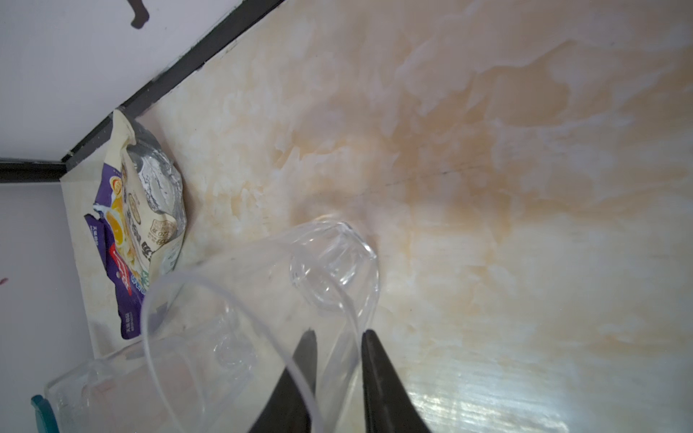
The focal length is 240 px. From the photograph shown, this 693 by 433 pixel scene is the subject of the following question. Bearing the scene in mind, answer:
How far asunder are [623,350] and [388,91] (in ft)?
0.485

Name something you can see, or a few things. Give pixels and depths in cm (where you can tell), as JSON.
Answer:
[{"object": "counter", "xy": [487, 188], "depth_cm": 11.6}, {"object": "clear glass", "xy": [225, 300]}]

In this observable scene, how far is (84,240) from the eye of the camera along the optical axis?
41.2cm

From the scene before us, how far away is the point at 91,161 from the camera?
358mm

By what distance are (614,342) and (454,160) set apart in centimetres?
9.4

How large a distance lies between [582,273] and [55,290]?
2.475ft

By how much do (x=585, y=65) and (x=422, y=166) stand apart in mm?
70

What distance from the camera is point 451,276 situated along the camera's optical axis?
0.128m

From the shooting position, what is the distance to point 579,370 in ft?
0.347

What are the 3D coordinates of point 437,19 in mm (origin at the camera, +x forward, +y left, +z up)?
(119, -50, 85)

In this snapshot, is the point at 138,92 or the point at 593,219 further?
the point at 138,92

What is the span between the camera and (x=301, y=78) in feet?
0.531

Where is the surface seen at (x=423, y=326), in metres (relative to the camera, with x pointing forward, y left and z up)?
(0.138, -0.049, -0.064)

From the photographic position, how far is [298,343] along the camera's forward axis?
86mm

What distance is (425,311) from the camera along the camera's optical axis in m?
0.136

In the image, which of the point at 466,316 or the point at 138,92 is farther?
the point at 138,92

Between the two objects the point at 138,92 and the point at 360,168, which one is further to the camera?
the point at 138,92

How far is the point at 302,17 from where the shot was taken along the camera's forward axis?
15.7 cm
